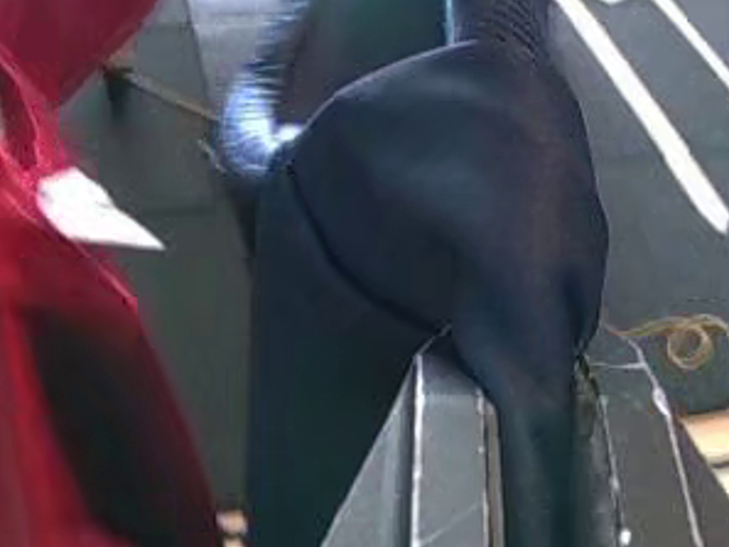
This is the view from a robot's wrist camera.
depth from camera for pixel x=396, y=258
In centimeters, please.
10.5 cm
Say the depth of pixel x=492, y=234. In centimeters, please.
9.6 cm
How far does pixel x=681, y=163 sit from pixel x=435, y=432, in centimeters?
127.5 cm
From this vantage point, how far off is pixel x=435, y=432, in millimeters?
81 mm
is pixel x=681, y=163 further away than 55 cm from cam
yes
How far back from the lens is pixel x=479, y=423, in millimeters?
82 mm
